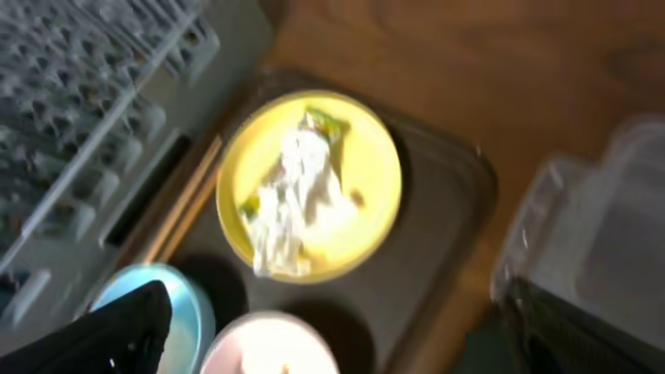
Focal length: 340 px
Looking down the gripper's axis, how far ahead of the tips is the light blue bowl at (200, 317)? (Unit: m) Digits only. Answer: 0.140
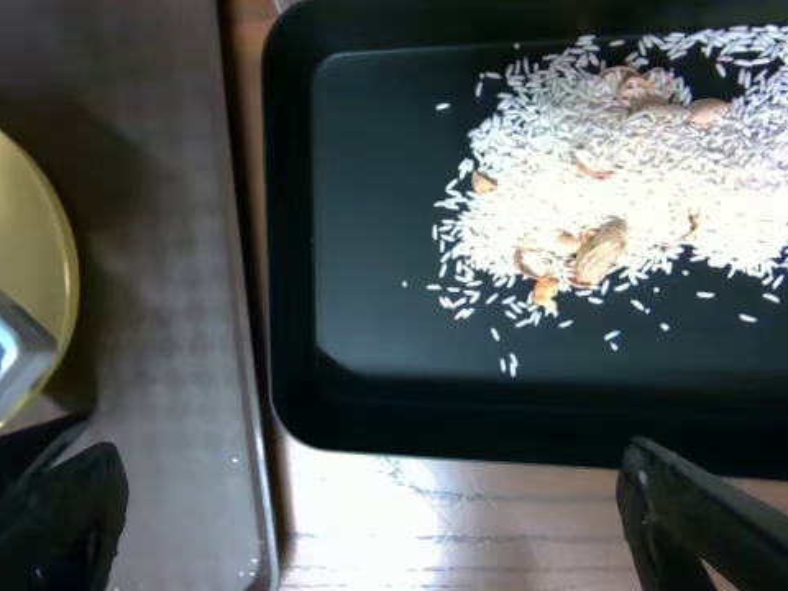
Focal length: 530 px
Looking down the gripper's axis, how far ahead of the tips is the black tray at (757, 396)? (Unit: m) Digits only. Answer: 0.123
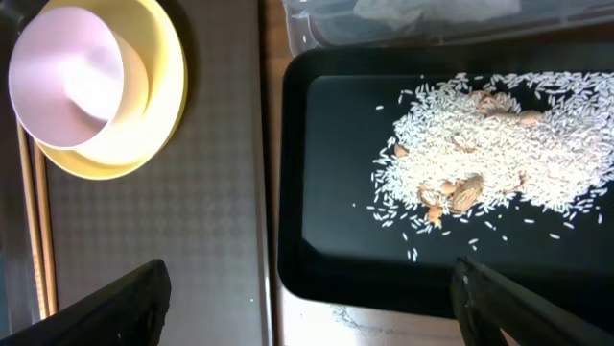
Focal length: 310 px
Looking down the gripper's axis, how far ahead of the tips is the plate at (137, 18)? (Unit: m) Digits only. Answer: 0.251
